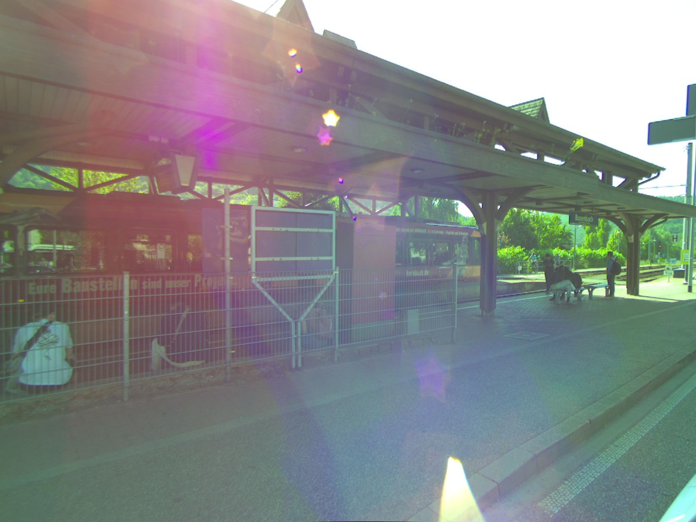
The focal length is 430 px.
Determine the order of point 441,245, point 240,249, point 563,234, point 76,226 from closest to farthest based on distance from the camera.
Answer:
point 240,249 → point 76,226 → point 441,245 → point 563,234

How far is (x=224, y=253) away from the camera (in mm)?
4994

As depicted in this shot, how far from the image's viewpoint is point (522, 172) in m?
8.27

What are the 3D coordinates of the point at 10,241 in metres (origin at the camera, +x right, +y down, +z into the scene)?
(-8.50, -0.48, 11.29)

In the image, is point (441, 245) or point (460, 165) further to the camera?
point (441, 245)

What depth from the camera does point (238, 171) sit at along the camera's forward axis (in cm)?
830

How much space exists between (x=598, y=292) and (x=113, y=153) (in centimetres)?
1749

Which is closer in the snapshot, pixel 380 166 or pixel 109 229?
pixel 380 166

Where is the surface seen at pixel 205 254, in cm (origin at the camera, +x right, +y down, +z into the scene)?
(-158, -7, 487)

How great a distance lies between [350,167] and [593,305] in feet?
30.0

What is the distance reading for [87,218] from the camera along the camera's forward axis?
484 inches

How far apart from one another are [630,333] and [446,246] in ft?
58.3

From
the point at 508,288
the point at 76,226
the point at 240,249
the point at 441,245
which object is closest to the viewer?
the point at 240,249

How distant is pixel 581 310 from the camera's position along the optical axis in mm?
11007

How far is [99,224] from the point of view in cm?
1245

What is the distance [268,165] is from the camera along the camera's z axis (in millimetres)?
7997

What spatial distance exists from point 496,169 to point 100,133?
20.4ft

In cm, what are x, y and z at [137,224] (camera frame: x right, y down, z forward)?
(-620, -105, 1304)

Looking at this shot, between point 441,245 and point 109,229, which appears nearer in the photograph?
point 109,229

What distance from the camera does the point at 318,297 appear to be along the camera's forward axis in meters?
5.66

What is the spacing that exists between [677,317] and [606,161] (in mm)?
6604

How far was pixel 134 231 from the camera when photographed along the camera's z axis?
12974mm

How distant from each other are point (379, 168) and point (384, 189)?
91.7 inches
